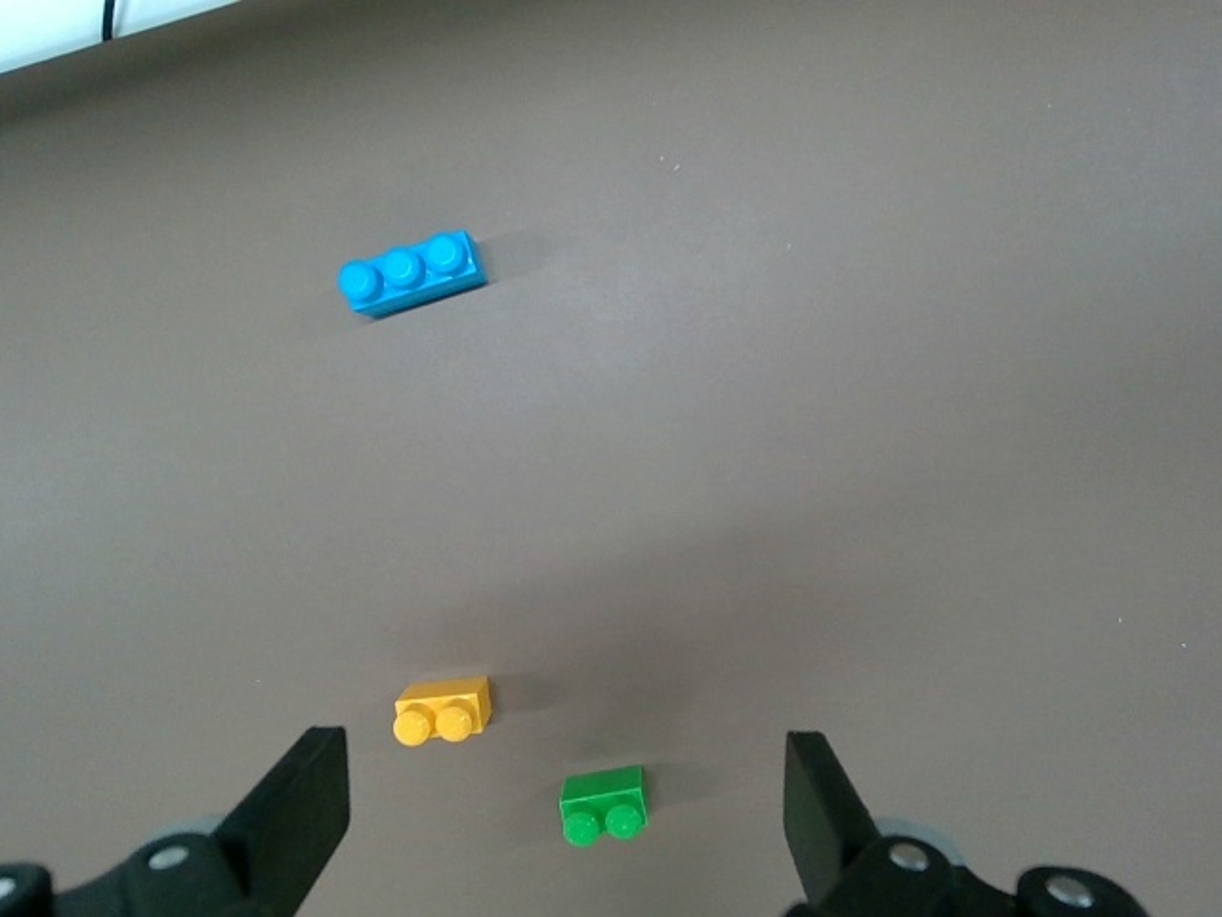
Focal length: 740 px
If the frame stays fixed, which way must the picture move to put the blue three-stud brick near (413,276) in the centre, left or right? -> right
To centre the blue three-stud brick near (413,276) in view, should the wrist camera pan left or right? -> left
